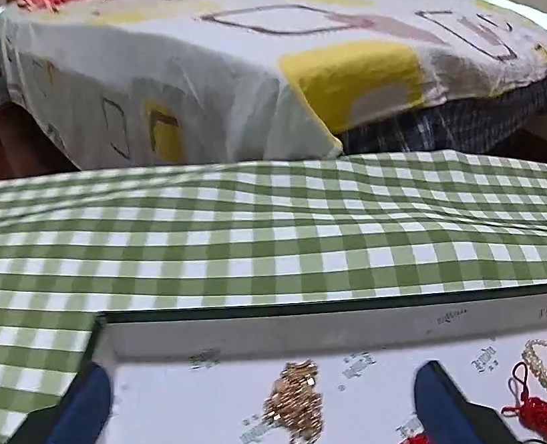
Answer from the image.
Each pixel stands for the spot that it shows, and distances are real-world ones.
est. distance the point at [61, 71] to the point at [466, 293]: 93.9 cm.
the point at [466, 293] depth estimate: 19.2 cm.
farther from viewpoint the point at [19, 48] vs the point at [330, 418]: The point at [19, 48].
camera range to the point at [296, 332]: 19.3 cm.
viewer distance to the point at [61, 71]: 81.7 cm.
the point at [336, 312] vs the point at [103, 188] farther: The point at [103, 188].
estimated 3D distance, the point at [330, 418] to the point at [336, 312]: 5.0 cm.
